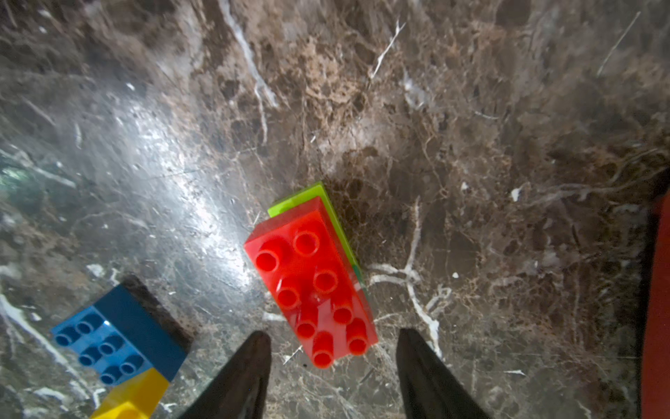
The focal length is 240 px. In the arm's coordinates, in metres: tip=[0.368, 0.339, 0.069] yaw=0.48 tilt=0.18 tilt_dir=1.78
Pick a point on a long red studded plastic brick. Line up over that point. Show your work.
Long red studded plastic brick: at (291, 246)
Spot straight below the gripper: (334, 333)
Gap right in the picture ~ -0.016 m
Gap up in the picture ~ 0.038 m
Picture right, in the arm's axes = (cos(yaw), sin(yaw)) = (cos(0.48), sin(0.48)) = (0.887, 0.462)
Picture up, in the arm's axes = (-sin(yaw), cos(yaw)) = (-0.462, 0.887)
Move = gap right * picture right + gap up * picture up = -0.016 * (0.887, 0.462) + 0.038 * (-0.462, 0.887) = (-0.032, 0.026) m
Goal = tip + move = (0.368, 0.339) + (-0.032, 0.026) = (0.336, 0.365) m
Distance to move = sqrt((-0.032)**2 + 0.026**2) = 0.041 m
Lined up before moving (within 0.02 m)? 0.041 >= 0.02, so no
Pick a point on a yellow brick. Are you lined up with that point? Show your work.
Yellow brick: at (131, 400)
Spot straight below the gripper: (334, 333)
Gap right in the picture ~ -0.110 m
Gap up in the picture ~ -0.053 m
Picture right, in the arm's axes = (cos(yaw), sin(yaw)) = (cos(0.48), sin(0.48)) = (0.887, 0.462)
Picture up, in the arm's axes = (-sin(yaw), cos(yaw)) = (-0.462, 0.887)
Move = gap right * picture right + gap up * picture up = -0.110 * (0.887, 0.462) + (-0.053) * (-0.462, 0.887) = (-0.073, -0.098) m
Goal = tip + move = (0.368, 0.339) + (-0.073, -0.098) = (0.295, 0.241) m
Distance to move = sqrt((-0.073)**2 + (-0.098)**2) = 0.122 m
Lined up (within 0.02 m)? 0.122 >= 0.02, so no
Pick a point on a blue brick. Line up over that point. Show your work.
Blue brick: at (119, 342)
Spot straight below the gripper: (334, 333)
Gap right in the picture ~ -0.124 m
Gap up in the picture ~ -0.033 m
Picture right, in the arm's axes = (cos(yaw), sin(yaw)) = (cos(0.48), sin(0.48)) = (0.887, 0.462)
Picture up, in the arm's axes = (-sin(yaw), cos(yaw)) = (-0.462, 0.887)
Move = gap right * picture right + gap up * picture up = -0.124 * (0.887, 0.462) + (-0.033) * (-0.462, 0.887) = (-0.095, -0.087) m
Goal = tip + move = (0.368, 0.339) + (-0.095, -0.087) = (0.273, 0.252) m
Distance to move = sqrt((-0.095)**2 + (-0.087)**2) = 0.129 m
Lined up before moving (within 0.02 m)? 0.129 >= 0.02, so no
